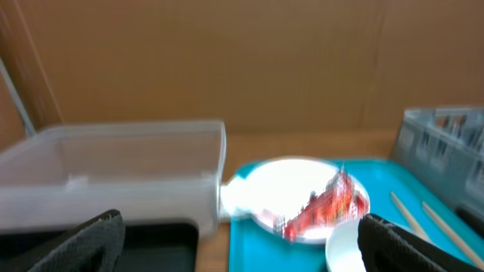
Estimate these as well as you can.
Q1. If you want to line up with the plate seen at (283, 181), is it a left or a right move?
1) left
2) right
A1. 2)

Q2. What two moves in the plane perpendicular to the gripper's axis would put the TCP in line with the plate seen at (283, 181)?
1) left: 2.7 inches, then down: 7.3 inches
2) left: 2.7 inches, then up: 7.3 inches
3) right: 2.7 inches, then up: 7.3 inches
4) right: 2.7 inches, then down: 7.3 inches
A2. 4)

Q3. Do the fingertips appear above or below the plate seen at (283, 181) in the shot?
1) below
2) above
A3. 1)

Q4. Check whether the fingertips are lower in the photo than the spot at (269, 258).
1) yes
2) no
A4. 2)

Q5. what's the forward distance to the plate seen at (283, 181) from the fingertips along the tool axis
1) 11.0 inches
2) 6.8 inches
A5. 1)

